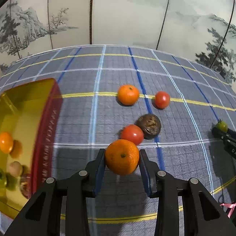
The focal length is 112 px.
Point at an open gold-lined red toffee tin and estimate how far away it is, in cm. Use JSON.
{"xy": [48, 127], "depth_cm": 13.7}
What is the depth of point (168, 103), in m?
0.20
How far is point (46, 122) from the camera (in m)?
0.13
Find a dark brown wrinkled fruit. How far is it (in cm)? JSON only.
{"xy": [148, 126], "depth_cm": 15.9}
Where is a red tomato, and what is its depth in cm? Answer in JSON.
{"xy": [132, 134], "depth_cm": 14.6}
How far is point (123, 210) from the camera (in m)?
0.11
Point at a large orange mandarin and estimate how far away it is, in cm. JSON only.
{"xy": [122, 157], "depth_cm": 9.9}
